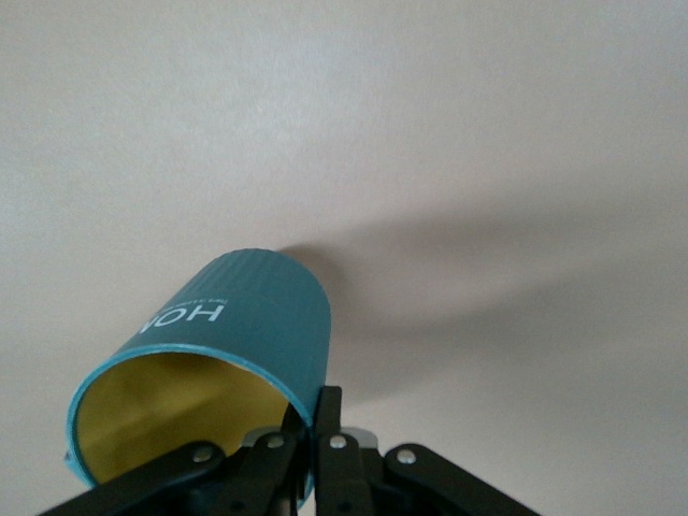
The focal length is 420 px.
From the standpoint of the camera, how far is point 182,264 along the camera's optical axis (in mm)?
259

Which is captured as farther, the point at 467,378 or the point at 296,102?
the point at 467,378

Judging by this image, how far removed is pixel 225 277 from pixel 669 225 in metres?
0.247

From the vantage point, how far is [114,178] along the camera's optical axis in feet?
0.819

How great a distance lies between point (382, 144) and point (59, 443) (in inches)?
12.08

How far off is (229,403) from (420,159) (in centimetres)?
16.4

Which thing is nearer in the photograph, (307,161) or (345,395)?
(307,161)

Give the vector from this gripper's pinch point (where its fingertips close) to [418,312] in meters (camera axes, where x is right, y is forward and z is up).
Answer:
(0.056, 0.095, 0.027)

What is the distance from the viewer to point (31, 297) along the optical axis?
27.1cm

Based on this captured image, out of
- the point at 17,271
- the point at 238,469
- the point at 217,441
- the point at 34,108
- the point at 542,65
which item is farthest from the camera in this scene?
the point at 17,271

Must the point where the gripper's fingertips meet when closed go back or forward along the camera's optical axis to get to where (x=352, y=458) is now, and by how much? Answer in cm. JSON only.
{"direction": "back", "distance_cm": 5.4}

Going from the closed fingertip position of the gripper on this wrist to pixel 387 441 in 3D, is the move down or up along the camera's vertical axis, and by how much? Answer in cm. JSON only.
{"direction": "down", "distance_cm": 6.4}

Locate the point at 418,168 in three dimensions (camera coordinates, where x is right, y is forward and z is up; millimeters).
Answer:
(41, 238, 52)

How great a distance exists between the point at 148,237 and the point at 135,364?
115mm

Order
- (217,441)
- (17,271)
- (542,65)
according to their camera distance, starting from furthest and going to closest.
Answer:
1. (17,271)
2. (542,65)
3. (217,441)

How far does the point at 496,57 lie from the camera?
0.729 feet

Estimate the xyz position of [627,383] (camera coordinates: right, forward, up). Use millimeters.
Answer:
(179, 263, -79)

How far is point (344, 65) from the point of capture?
0.228 meters

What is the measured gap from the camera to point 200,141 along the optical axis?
0.241 metres

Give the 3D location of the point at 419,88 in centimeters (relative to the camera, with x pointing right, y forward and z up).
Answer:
(4.0, 22.8, 9.4)

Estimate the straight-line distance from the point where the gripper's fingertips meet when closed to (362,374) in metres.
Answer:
0.109

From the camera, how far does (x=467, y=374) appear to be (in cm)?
26.7

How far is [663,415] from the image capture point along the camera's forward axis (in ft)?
0.872

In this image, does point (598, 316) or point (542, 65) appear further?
point (598, 316)

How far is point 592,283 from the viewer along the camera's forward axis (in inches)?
9.79

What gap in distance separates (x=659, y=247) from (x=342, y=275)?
187 millimetres

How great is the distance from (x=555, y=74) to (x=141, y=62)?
0.752 feet
